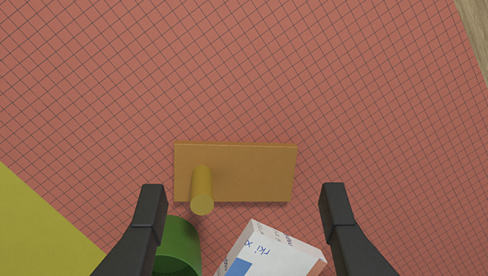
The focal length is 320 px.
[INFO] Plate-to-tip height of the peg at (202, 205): 4.9 centimetres
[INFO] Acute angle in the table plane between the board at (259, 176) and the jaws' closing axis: 5 deg
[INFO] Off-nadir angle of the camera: 21 deg
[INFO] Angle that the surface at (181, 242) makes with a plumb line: 1 deg
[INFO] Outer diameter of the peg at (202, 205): 1.6 centimetres
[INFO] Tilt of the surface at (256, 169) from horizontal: 0 deg
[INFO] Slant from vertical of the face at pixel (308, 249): 0 deg
